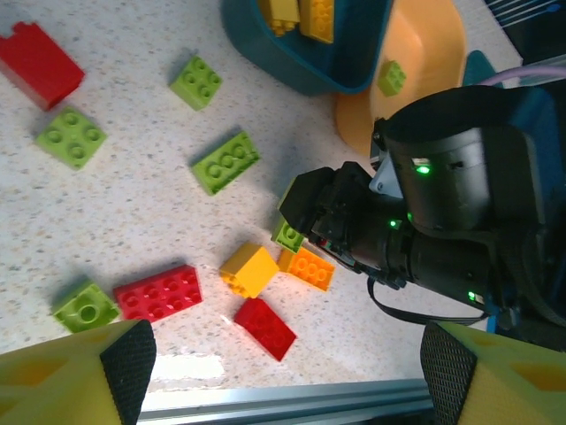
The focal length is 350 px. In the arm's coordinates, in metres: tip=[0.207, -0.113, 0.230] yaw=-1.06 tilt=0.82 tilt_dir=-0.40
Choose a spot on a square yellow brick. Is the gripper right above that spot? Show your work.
Square yellow brick: at (250, 269)
Where the gripper would land: (105, 253)
Gap right in the picture ≈ 0.113 m
Gap up in the picture ≈ -0.020 m
Picture right, in the arm's axes = (cos(yaw), sin(yaw)) = (cos(-1.06), sin(-1.06)) = (0.489, -0.872)
Picture up, in the arm's axes = (-sin(yaw), cos(yaw)) = (0.872, 0.489)
Move = gap right * picture right + gap up * picture up = 0.113 * (0.489, -0.872) + (-0.020) * (0.872, 0.489) = (0.038, -0.108) m
New position = tip + move = (0.207, -0.113) + (0.038, -0.108) = (0.245, -0.221) m
Length of the move = sqrt(0.038^2 + (-0.108)^2) = 0.114 m
Lined up (within 0.02 m)? 0.114 >= 0.02, so no
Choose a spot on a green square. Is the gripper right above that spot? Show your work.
Green square: at (87, 309)
Where the gripper would land: (105, 253)
Gap right in the picture ≈ -0.016 m
Gap up in the picture ≈ -0.036 m
Picture right, in the arm's axes = (cos(yaw), sin(yaw)) = (cos(-1.06), sin(-1.06)) = (0.489, -0.872)
Picture up, in the arm's axes = (-sin(yaw), cos(yaw)) = (0.872, 0.489)
Move = gap right * picture right + gap up * picture up = -0.016 * (0.489, -0.872) + (-0.036) * (0.872, 0.489) = (-0.039, -0.004) m
New position = tip + move = (0.207, -0.113) + (-0.039, -0.004) = (0.168, -0.117) m
Length of the move = sqrt((-0.039)^2 + (-0.004)^2) = 0.039 m
Lined up (within 0.02 m)? 0.039 >= 0.02, so no
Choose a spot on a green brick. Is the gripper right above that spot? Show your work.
Green brick: at (72, 137)
Where the gripper would land: (105, 253)
Gap right in the picture ≈ -0.025 m
Gap up in the picture ≈ 0.083 m
Picture right, in the arm's axes = (cos(yaw), sin(yaw)) = (cos(-1.06), sin(-1.06)) = (0.489, -0.872)
Picture up, in the arm's axes = (-sin(yaw), cos(yaw)) = (0.872, 0.489)
Move = gap right * picture right + gap up * picture up = -0.025 * (0.489, -0.872) + 0.083 * (0.872, 0.489) = (0.060, 0.062) m
New position = tip + move = (0.207, -0.113) + (0.060, 0.062) = (0.267, -0.051) m
Length of the move = sqrt(0.060^2 + 0.062^2) = 0.086 m
Lined up (within 0.02 m)? 0.086 >= 0.02, so no
